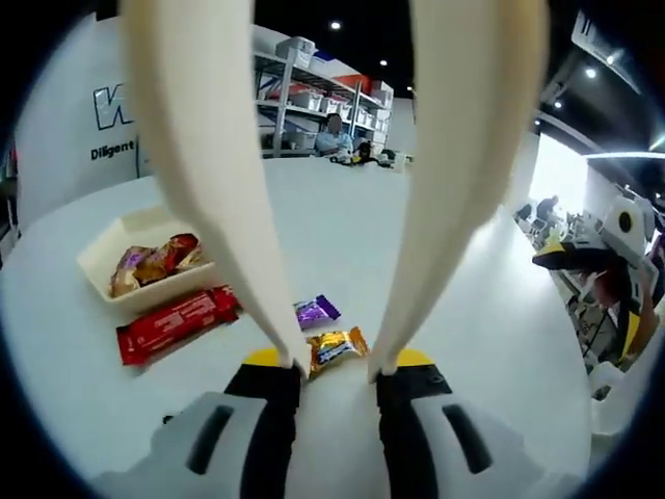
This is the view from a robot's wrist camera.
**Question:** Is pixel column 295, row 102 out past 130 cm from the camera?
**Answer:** yes

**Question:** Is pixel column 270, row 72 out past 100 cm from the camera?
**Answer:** yes

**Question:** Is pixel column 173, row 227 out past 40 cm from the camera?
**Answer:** no

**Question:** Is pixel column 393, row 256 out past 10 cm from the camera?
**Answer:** yes

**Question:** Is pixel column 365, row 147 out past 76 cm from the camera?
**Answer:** yes

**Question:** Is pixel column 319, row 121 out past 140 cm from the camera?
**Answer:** yes

